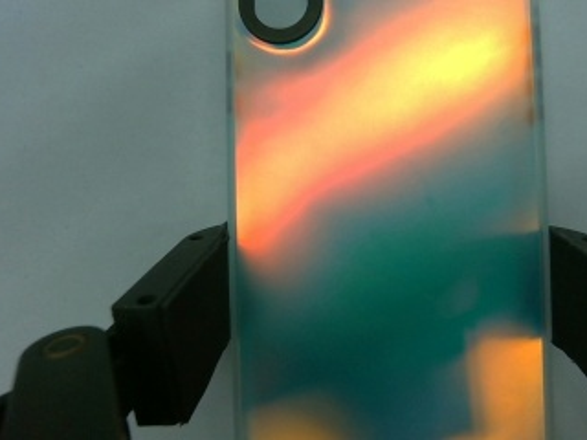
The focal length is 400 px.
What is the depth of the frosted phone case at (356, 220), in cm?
8.7
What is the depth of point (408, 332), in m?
0.086
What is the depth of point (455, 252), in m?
0.086
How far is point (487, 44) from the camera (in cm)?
8.6
